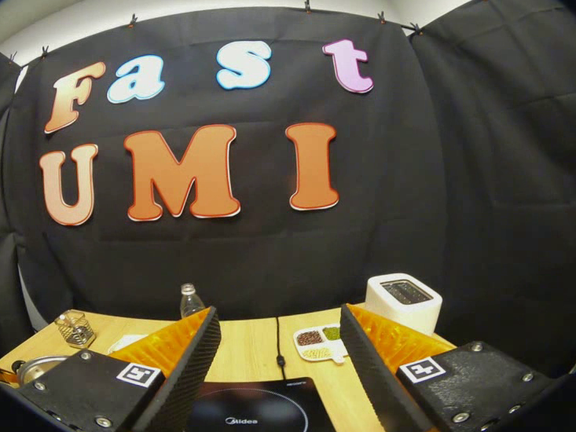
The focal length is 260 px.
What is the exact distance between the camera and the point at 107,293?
68.5 centimetres

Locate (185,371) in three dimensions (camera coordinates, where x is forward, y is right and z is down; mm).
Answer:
(81, -42, 77)

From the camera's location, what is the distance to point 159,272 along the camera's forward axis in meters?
0.71

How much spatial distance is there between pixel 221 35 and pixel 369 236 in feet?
3.24

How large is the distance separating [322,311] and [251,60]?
97.2cm

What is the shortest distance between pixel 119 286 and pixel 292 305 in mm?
602

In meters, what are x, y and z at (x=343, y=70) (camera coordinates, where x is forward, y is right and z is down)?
(0.748, 0.209, -0.593)

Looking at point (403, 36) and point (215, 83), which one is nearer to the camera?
point (215, 83)

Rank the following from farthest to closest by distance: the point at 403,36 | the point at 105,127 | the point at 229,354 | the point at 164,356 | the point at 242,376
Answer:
the point at 403,36 > the point at 105,127 > the point at 229,354 > the point at 242,376 > the point at 164,356

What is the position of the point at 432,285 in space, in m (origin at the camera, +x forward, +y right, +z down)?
(0.884, 0.604, 0.338)

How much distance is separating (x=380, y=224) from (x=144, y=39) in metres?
1.21

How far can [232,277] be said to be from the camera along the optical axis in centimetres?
75.1

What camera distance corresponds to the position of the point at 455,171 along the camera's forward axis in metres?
0.82

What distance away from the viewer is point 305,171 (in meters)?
0.75

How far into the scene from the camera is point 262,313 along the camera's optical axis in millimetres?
781

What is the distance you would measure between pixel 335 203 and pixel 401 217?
0.867 feet

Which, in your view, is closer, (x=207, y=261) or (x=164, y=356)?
(x=164, y=356)

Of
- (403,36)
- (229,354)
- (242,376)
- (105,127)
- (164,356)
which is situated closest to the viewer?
(164,356)

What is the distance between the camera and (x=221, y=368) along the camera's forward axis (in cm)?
46.9

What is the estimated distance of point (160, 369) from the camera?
76mm

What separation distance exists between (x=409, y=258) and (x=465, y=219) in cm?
28.9

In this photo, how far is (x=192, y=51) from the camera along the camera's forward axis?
2.147ft

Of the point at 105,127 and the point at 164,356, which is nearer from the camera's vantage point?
the point at 164,356
